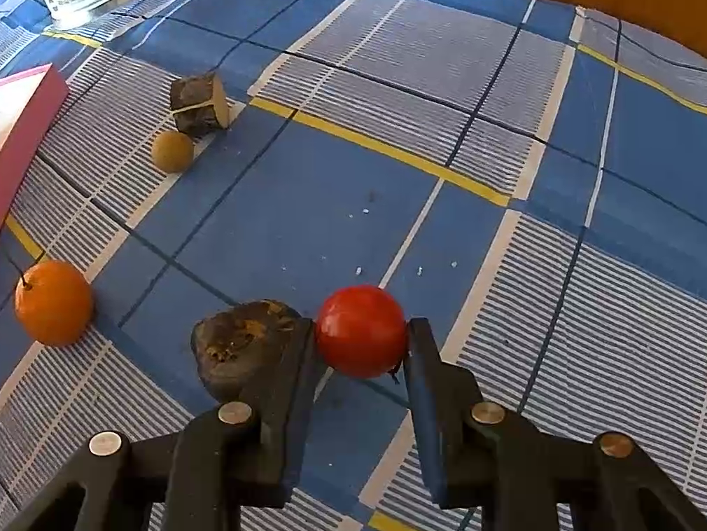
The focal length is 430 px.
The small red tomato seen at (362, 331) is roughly 24 mm across.
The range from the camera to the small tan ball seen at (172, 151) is 218 mm.
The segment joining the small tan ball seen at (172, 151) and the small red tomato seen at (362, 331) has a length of 164 mm.
